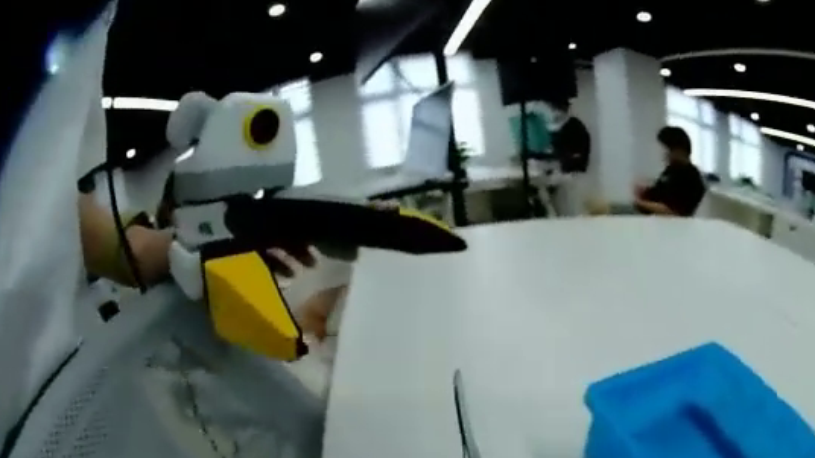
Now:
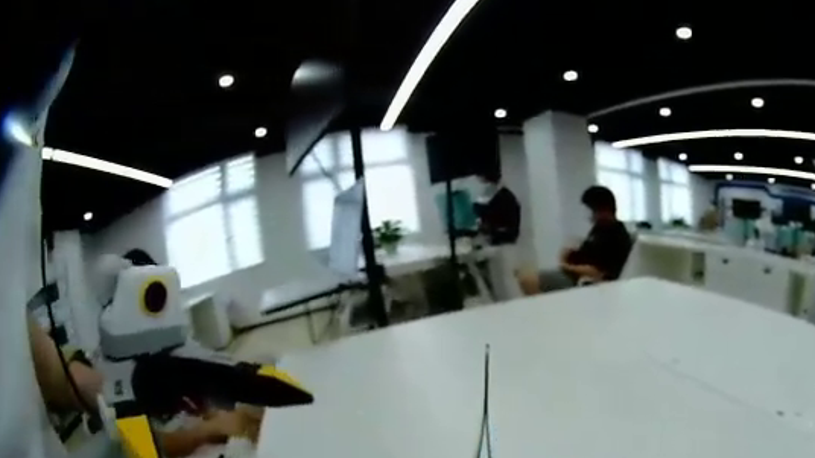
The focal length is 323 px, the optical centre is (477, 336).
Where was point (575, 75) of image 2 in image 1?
[648, 16]
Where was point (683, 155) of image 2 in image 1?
[755, 115]
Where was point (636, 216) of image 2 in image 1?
[705, 167]
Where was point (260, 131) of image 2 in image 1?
[316, 56]
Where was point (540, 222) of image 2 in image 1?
[610, 157]
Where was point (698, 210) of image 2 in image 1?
[767, 174]
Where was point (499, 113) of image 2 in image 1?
[571, 46]
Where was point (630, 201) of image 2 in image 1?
[699, 151]
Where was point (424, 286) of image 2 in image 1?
[491, 207]
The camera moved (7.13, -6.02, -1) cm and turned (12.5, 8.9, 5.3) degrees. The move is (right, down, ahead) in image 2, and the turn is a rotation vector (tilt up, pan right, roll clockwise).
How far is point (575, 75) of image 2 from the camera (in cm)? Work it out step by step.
Same point in image 1: (648, 16)
Lens distortion: too large to triangulate
Depth ~ 237.3 cm
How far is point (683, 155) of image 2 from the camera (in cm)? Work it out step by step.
Same point in image 1: (755, 115)
Lens distortion: too large to triangulate
Depth ~ 447.0 cm
